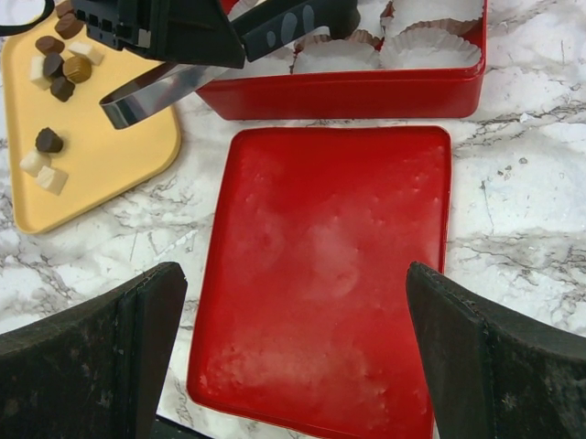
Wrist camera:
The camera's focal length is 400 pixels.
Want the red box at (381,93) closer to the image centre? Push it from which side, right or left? right
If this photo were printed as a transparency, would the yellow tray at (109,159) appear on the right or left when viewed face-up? left
